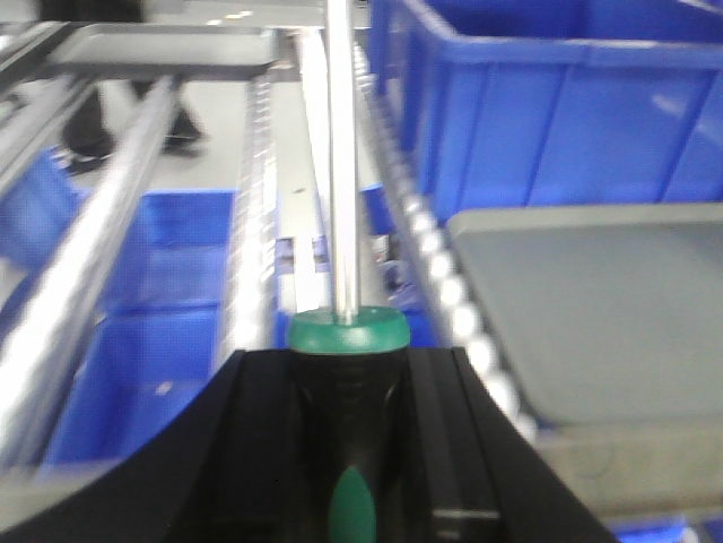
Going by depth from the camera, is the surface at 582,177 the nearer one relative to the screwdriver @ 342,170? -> no
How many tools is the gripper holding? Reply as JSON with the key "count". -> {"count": 1}
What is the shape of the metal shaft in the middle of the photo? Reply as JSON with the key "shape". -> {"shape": "long, thin and straight"}
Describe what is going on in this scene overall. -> A black gripper is holding what looks like a screwdriver, with a black and green handle and its metal shaft pointing up. Behind it are blue bins and metal rails with rows of rollers, and there is a grey panel on the right. The background is blurry.
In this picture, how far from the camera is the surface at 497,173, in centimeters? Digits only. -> 52.0
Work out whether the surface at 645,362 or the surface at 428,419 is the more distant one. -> surface at 645,362
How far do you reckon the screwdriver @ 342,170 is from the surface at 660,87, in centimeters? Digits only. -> 47.7
